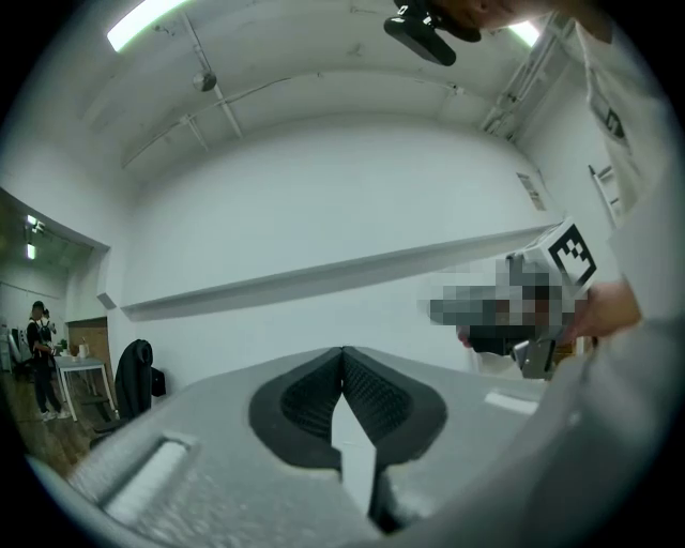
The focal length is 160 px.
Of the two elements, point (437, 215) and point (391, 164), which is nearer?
point (437, 215)

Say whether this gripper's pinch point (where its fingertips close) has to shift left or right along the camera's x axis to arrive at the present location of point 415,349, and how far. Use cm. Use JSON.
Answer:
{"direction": "right", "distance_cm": 49.5}

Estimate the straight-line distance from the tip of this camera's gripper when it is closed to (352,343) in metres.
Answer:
0.98

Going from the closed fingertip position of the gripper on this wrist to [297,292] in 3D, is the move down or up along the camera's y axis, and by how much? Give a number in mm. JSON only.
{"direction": "down", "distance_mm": 94}

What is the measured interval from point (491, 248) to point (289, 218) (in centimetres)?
173.5

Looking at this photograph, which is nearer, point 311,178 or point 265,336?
point 265,336

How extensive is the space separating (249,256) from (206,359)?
0.92 metres

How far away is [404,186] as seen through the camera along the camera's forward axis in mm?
1095

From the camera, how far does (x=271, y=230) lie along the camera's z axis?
1.02 metres

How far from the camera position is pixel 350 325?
3.368 feet

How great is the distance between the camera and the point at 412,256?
1134mm

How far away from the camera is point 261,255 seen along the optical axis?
976 mm

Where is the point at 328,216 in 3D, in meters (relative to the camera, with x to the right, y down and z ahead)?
(-0.089, -0.362, 1.034)

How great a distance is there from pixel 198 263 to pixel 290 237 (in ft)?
2.47

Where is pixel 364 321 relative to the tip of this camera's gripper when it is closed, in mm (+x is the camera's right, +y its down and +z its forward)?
(143, 280, 923)

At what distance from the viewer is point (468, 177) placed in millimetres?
1147

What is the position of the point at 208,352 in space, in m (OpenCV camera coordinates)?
(-1.043, 0.638, 0.970)

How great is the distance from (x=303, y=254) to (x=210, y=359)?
1115mm

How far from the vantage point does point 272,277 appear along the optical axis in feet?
3.32

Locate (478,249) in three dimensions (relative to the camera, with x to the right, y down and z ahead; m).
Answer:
(1.196, -0.187, 1.152)

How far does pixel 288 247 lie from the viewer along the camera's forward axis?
0.98 m

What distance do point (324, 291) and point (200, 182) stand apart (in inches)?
63.85

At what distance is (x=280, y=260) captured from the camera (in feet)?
3.17

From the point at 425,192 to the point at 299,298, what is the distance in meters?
1.23
